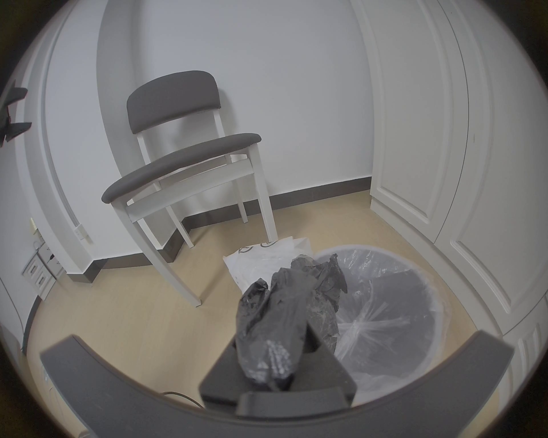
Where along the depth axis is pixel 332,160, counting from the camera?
77.8 centimeters
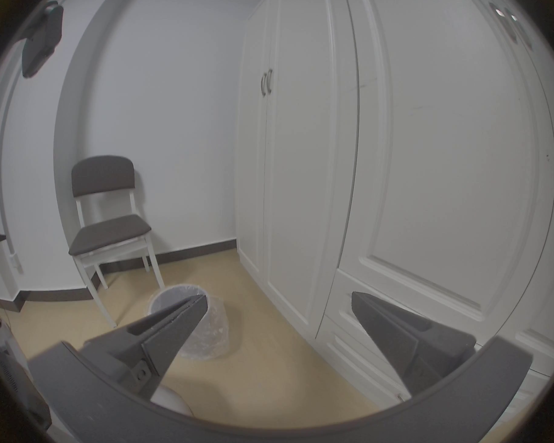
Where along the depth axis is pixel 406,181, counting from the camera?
22.8 centimeters
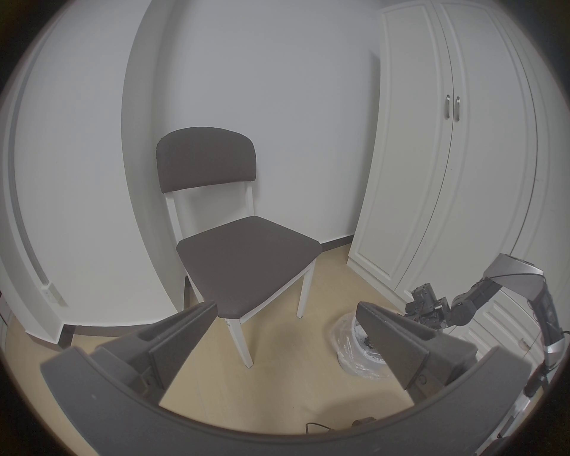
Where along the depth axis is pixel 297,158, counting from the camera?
78.6 centimeters
